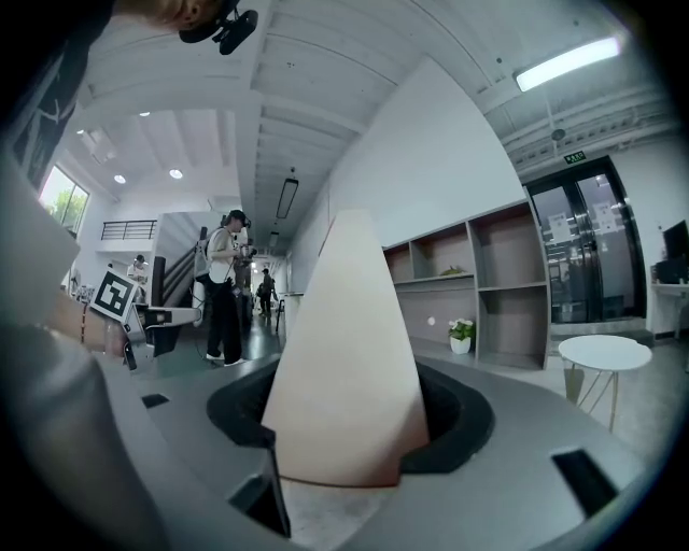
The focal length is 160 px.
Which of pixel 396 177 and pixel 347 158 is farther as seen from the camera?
pixel 347 158

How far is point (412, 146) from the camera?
0.919m

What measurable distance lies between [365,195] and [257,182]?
80.27 inches

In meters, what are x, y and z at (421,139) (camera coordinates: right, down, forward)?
(0.512, -0.907, 0.847)

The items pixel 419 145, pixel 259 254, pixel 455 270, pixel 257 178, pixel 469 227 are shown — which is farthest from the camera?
pixel 259 254

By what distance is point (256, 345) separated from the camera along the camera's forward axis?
2038 millimetres

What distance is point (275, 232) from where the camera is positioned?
12.866 ft

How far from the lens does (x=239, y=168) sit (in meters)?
1.774

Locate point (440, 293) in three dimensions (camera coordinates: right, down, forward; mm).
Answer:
(495, 97, 770)

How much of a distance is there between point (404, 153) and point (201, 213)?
546.2 cm

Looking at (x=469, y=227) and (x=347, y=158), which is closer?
(x=469, y=227)

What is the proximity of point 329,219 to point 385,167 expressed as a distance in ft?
3.788

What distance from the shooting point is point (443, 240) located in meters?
0.768

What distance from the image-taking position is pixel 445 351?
0.628m

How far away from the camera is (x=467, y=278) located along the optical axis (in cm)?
63.8

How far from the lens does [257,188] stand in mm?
2481

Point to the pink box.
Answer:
[345, 355]

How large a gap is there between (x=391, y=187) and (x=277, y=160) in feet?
5.989
